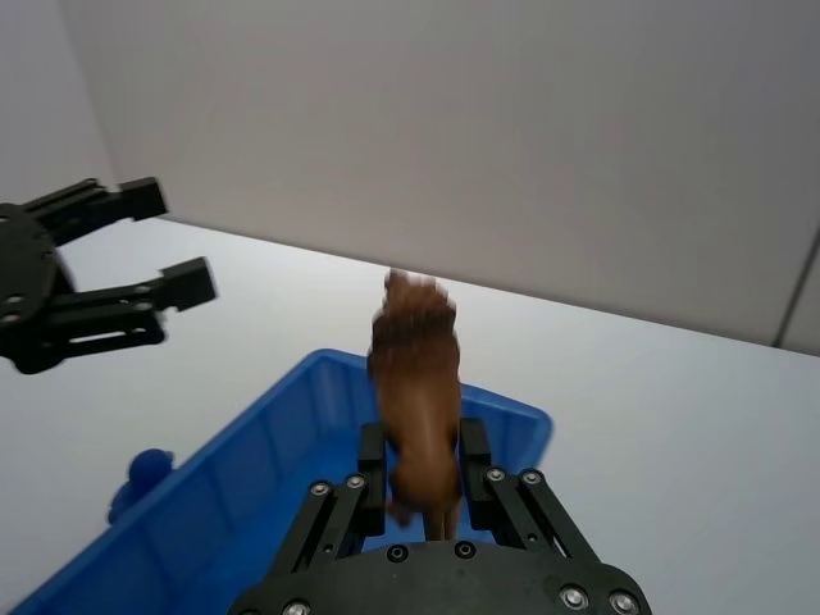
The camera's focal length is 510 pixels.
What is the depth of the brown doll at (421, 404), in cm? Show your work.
Actual size ~ 2.7 cm
Edge pixels: (378, 404), (460, 404)
Size in pixels = 460 - 378 = 82 px
Depth = focal length * actual size / size in pixels = 510 * 2.7 / 82 = 16.8 cm
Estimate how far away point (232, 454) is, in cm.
30.8
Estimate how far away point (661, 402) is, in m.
0.415
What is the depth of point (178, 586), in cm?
28.2
